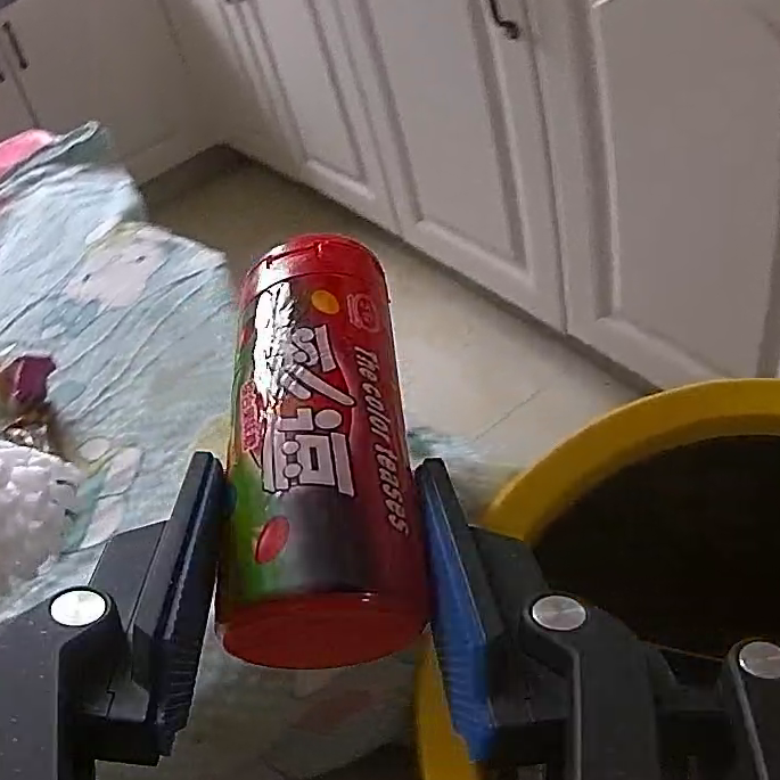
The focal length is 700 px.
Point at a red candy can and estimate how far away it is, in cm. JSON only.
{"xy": [320, 583], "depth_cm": 9.4}
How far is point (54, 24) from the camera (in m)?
1.521
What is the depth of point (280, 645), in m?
0.103
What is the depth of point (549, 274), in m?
0.906
